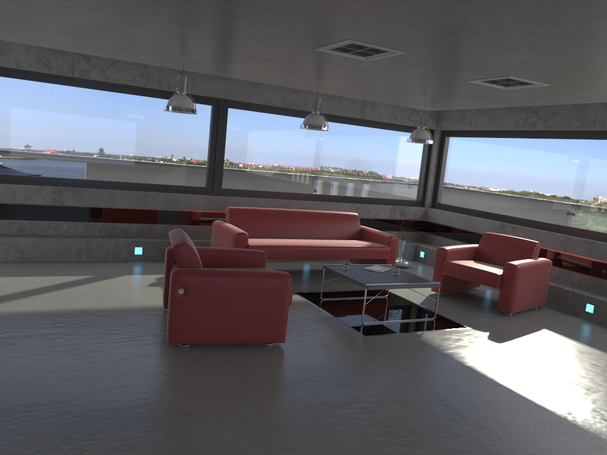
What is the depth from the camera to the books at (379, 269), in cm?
648.7
